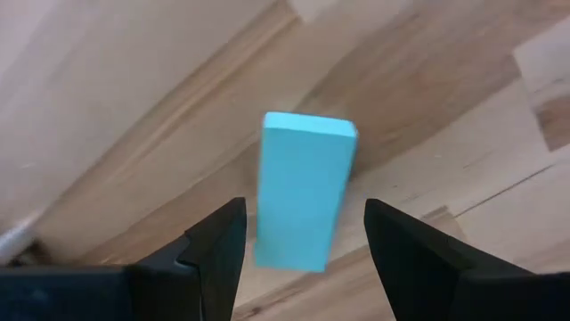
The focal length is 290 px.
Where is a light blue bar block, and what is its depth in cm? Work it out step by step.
Pixel: (303, 193)
Endpoints: (257, 188), (343, 196)
Span in the image = √((343 − 257)² + (196 − 188)²) = 86 px
Actual span ≈ 3.0 cm
Depth = focal length × actual span ÷ span in the image = 290 × 3.0 ÷ 86 = 10.1 cm
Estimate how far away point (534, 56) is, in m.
0.090
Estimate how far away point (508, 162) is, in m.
0.107
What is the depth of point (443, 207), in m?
0.118
